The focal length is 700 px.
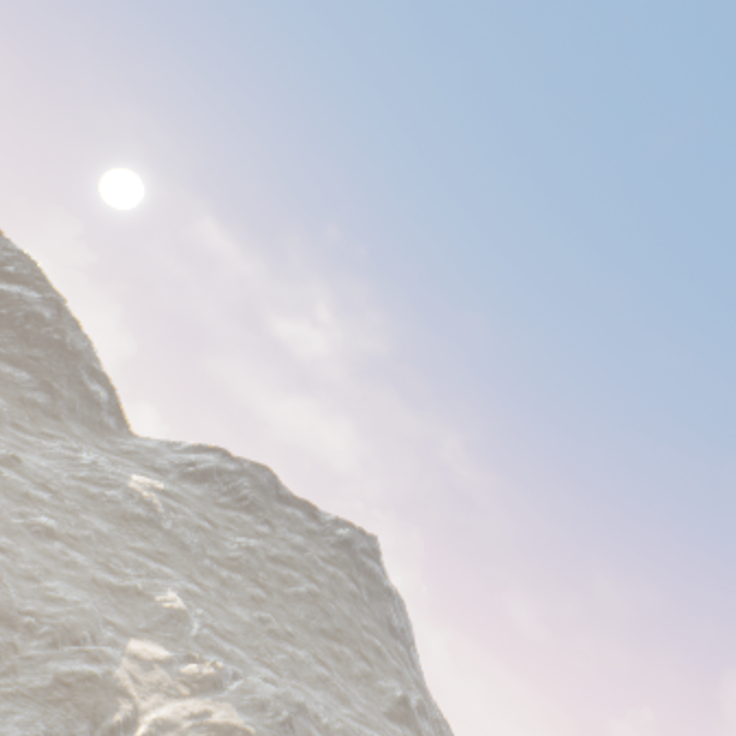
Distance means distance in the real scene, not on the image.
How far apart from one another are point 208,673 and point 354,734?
1899 centimetres

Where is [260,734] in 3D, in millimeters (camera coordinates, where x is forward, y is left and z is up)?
(56815, 7672, -28442)

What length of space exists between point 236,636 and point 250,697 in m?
15.3

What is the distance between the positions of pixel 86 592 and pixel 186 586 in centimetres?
1777

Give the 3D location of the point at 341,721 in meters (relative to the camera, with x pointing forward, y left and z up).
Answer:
(72.41, 1.92, -35.58)

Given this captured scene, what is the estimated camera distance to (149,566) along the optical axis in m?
77.5

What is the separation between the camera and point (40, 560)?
62.3m

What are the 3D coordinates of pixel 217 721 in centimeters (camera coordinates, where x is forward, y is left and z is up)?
(5413, 1041, -2590)

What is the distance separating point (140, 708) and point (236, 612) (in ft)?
103

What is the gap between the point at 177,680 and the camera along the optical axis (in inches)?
2296

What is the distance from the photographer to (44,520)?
228ft

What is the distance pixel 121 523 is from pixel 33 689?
39.1m

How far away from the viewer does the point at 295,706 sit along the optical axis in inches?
2523

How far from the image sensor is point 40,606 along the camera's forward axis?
54.8 meters

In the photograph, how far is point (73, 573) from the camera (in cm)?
6422

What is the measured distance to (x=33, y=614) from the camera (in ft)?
174

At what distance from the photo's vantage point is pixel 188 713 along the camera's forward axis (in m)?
53.7
